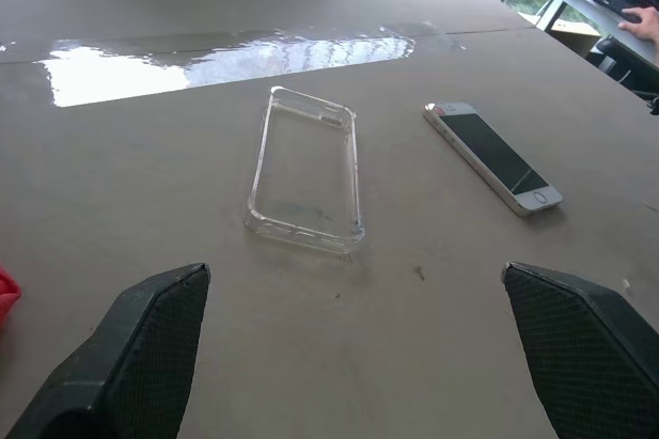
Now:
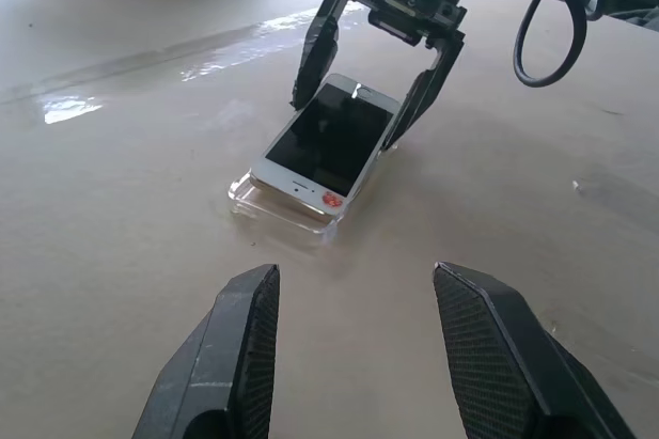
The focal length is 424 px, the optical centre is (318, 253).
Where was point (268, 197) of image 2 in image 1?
moved
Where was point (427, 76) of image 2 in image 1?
moved
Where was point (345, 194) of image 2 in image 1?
moved
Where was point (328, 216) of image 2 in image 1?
moved
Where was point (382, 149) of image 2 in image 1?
moved
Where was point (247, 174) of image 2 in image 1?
moved
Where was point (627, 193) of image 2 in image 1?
out of view
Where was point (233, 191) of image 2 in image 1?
moved
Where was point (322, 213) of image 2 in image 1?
moved
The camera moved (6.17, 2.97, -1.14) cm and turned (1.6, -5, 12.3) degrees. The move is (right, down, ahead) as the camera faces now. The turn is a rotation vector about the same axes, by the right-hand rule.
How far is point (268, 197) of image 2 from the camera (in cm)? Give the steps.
Same point in image 1: it moved, so can't triangulate
Depth by eye ≈ 22.1 cm
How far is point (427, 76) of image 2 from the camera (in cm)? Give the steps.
Same point in image 1: it moved, so can't triangulate
Depth by eye ≈ 23.7 cm
